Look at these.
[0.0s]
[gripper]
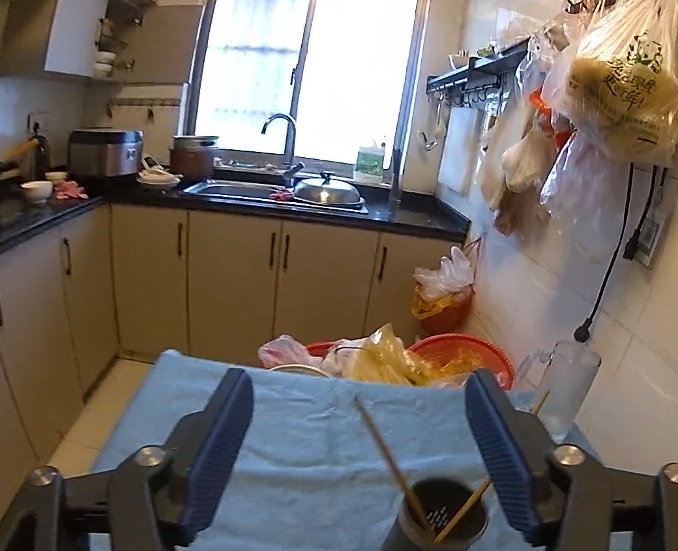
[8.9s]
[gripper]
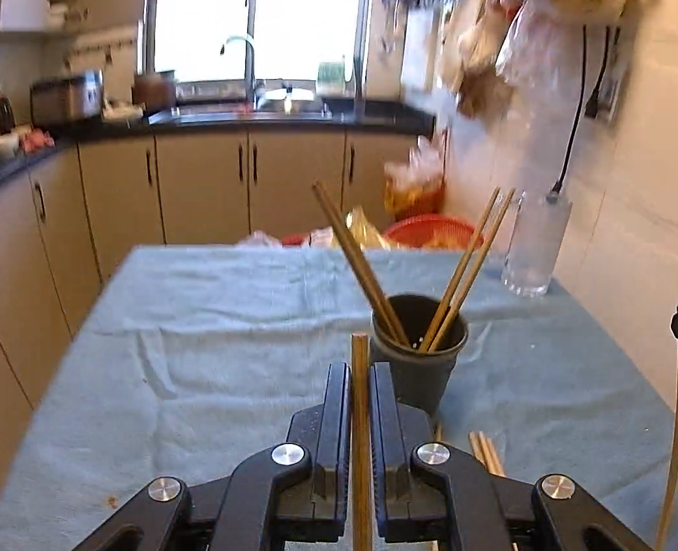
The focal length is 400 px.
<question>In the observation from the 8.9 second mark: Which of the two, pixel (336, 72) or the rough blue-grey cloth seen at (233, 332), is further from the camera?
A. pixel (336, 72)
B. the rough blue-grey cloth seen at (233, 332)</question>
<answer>A. pixel (336, 72)</answer>
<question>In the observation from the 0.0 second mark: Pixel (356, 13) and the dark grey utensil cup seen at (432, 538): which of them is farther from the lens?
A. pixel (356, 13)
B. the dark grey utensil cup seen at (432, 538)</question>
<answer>A. pixel (356, 13)</answer>
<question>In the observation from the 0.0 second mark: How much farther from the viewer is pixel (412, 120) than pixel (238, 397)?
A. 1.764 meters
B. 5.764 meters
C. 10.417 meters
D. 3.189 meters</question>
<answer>A. 1.764 meters</answer>
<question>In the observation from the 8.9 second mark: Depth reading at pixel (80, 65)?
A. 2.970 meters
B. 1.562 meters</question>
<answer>B. 1.562 meters</answer>
